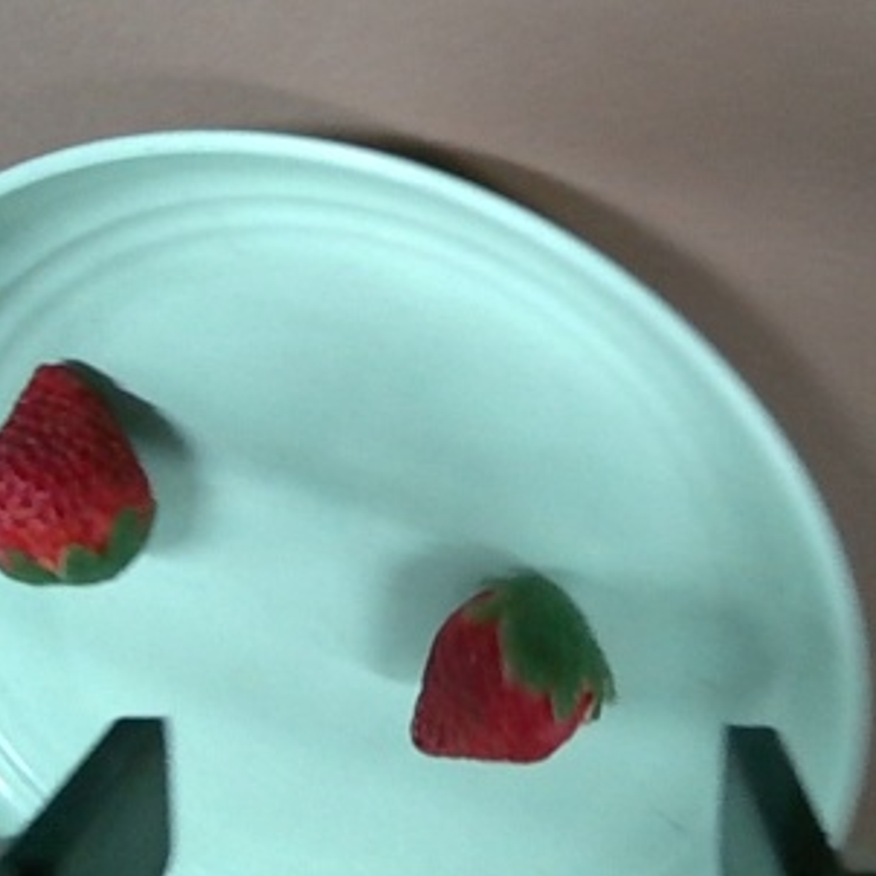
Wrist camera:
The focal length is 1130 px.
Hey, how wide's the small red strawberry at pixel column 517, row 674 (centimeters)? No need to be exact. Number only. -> 4
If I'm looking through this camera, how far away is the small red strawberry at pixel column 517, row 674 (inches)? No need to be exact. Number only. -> 7
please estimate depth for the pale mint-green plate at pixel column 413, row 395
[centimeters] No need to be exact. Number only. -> 20
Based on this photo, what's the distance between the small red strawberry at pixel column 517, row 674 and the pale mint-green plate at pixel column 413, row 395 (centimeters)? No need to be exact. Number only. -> 5
